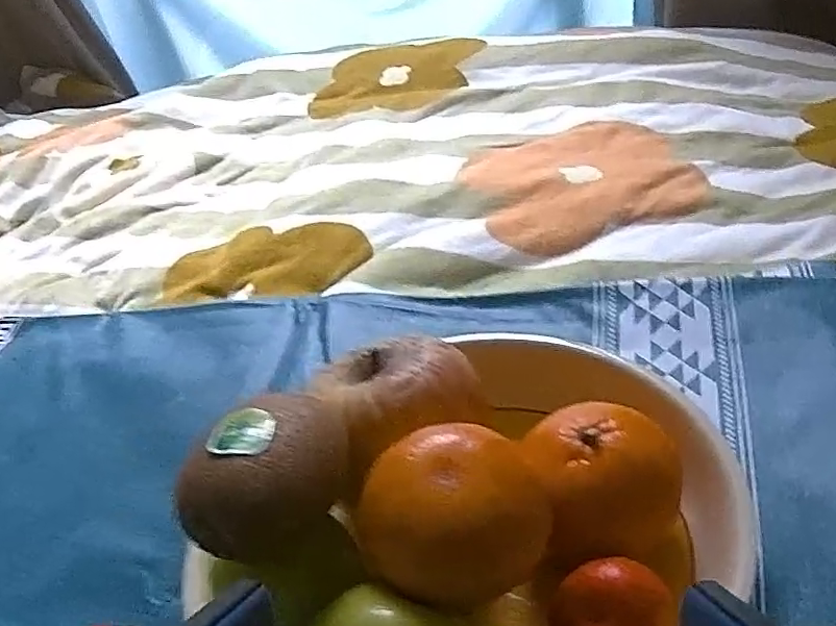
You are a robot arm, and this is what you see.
- The blue towel at <41, 495> — depth?
- Maybe 359mm.
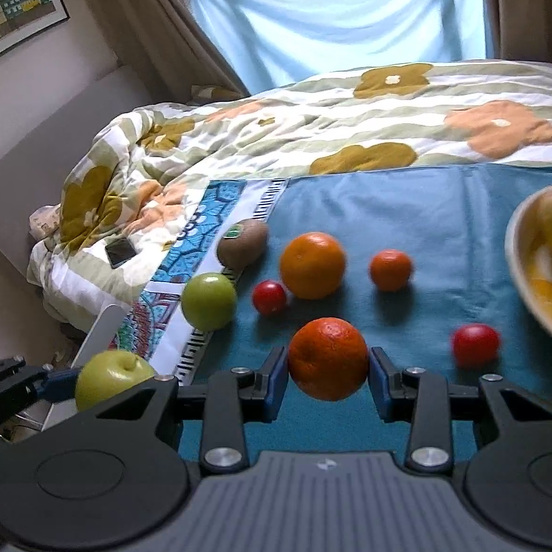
- The flowered quilt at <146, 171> — depth?
- Maybe 1029mm.
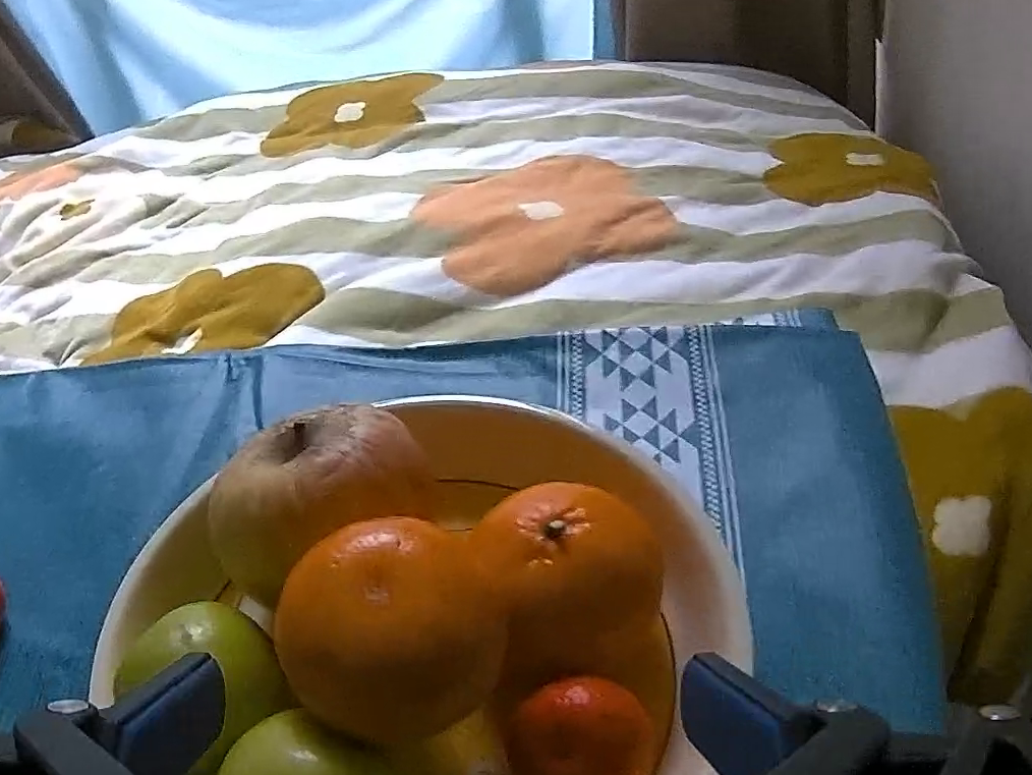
- The bowl — depth?
- Maybe 280mm.
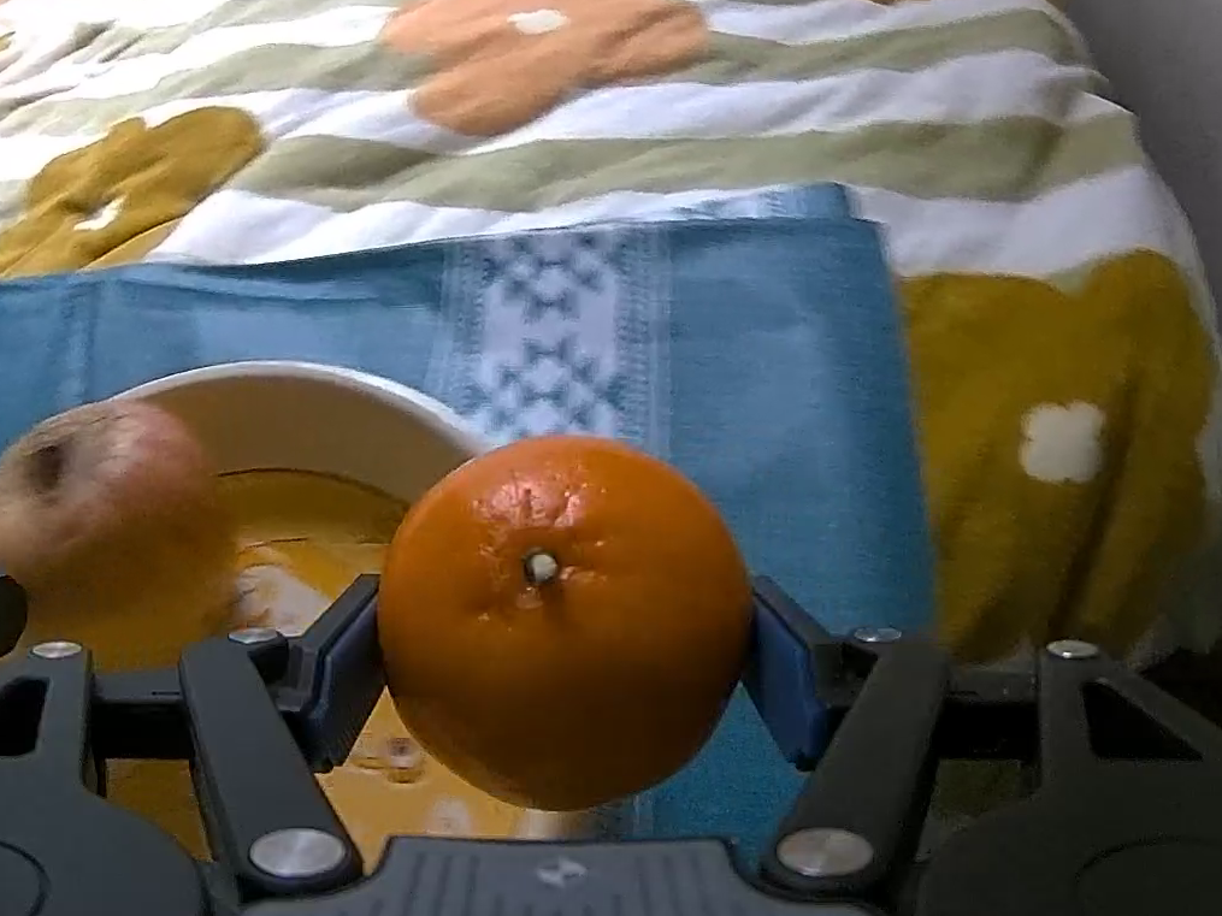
- The orange at <561, 594> — depth?
- Maybe 114mm.
